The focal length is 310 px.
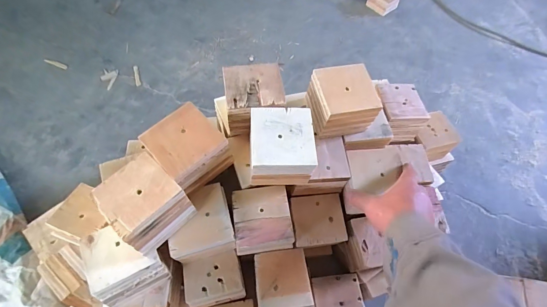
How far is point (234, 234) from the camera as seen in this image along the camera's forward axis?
46.1cm

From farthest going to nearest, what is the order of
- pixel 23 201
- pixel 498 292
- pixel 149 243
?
pixel 23 201, pixel 149 243, pixel 498 292

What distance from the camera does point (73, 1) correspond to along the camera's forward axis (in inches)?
48.27

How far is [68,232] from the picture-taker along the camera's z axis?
1.665ft

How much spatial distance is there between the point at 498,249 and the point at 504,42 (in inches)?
33.19

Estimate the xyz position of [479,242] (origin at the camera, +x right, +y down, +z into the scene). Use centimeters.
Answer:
(52.9, 22.8, 78.5)

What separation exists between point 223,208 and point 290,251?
0.487ft

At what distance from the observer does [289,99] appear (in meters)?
0.572

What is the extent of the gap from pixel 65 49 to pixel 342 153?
1.094 metres

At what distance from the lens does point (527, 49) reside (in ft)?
3.866

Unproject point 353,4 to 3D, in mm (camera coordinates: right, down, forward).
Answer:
(328, -613, 1255)

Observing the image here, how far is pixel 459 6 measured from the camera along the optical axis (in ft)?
4.204

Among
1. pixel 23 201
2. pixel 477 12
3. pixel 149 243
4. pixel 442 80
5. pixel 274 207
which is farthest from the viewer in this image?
pixel 477 12

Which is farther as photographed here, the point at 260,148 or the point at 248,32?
the point at 248,32

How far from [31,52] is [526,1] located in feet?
6.541

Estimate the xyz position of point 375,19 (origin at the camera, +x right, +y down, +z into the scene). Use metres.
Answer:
(0.404, -0.536, 1.217)

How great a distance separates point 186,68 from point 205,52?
0.313 ft

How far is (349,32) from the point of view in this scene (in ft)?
3.848

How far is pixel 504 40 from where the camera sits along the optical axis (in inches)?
46.85

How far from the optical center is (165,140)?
42.7 centimetres

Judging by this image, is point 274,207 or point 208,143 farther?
point 274,207

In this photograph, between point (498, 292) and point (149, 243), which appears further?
point (149, 243)

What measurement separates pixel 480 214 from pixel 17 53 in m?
1.601
